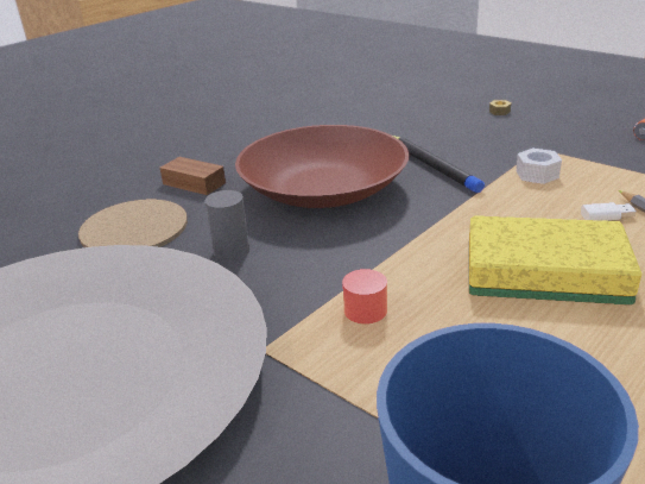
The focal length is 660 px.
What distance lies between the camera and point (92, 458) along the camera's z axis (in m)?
0.32

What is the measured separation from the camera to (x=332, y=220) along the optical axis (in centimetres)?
52.5

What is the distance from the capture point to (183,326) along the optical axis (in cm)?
40.5

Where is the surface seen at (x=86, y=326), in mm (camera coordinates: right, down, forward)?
(-150, 53, 414)

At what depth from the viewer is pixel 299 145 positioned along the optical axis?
615 mm

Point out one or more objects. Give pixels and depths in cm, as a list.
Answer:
- cup (501, 435): 24.7 cm
- USB stick (606, 212): 49.3 cm
- cap (365, 296): 39.6 cm
- plate (84, 383): 36.8 cm
- sponge (551, 259): 41.2 cm
- cylinder (227, 225): 46.6 cm

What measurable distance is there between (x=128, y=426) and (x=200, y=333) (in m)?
0.07

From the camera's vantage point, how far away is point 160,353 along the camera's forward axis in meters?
0.39

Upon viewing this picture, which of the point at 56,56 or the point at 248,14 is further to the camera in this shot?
the point at 248,14

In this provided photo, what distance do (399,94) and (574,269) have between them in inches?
16.70

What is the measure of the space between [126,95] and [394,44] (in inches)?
15.46

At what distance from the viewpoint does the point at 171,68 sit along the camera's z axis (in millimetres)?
929

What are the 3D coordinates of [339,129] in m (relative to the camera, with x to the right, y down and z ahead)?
(0.016, -0.106, 0.618)

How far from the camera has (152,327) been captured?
409mm

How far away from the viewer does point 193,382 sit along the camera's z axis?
358 mm

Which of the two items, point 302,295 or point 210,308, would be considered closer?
point 210,308

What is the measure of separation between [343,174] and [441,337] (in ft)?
1.22
